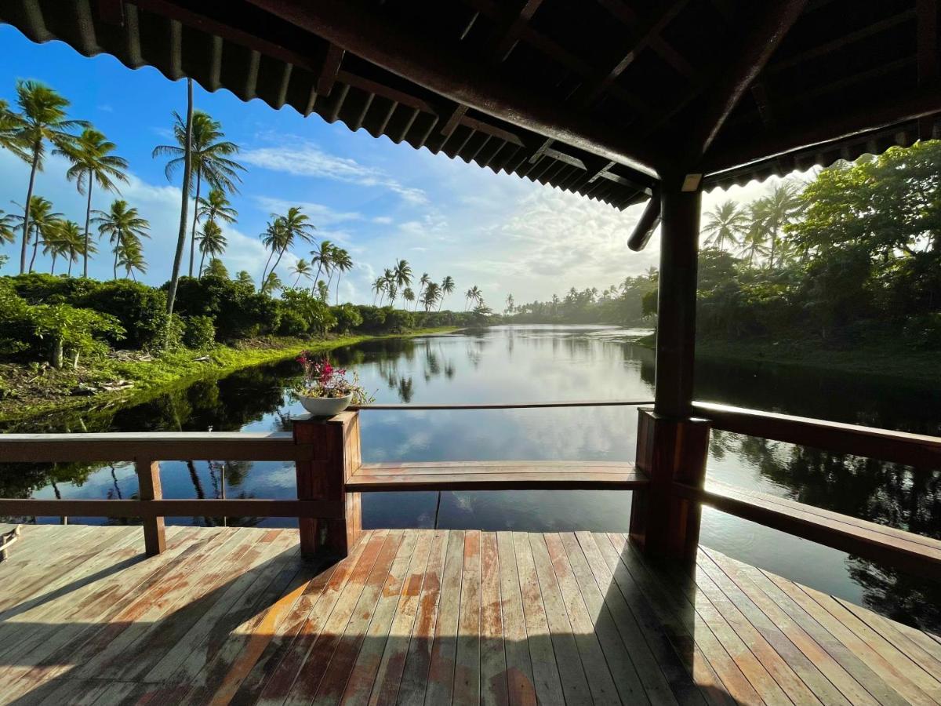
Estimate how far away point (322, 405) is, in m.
2.35
